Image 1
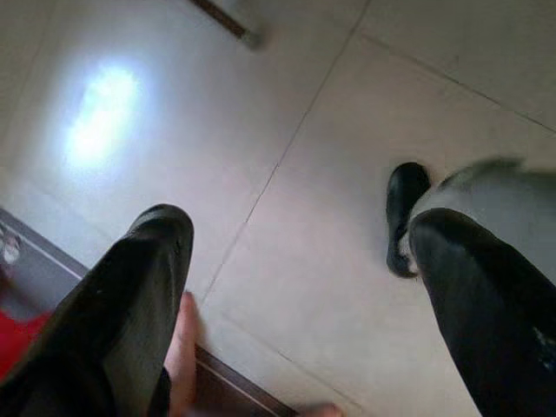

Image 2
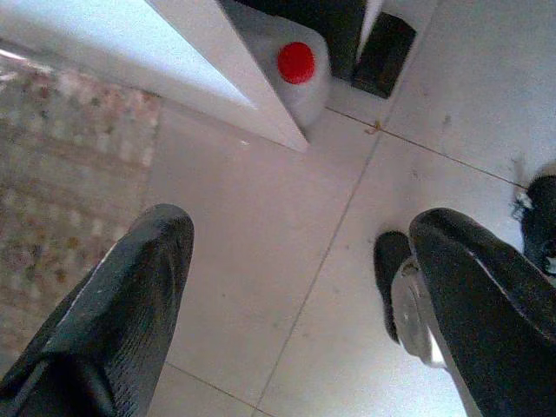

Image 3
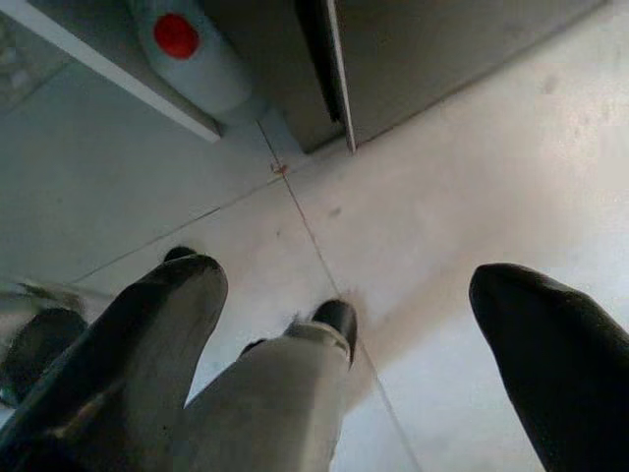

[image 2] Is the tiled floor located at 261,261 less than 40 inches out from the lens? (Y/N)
Y
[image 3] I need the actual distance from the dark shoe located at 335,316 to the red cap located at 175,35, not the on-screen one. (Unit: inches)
About 16.3 inches
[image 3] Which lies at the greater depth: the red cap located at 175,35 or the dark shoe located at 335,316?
The dark shoe
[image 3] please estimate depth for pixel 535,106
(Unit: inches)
About 23.0 inches
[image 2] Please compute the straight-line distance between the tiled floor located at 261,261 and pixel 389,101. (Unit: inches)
About 14.4 inches
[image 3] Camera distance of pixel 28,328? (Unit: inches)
About 13.3 inches
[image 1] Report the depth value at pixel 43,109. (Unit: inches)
About 30.2 inches
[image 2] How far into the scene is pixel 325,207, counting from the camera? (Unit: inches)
About 25.2 inches
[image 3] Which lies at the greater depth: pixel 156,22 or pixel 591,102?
Pixel 591,102
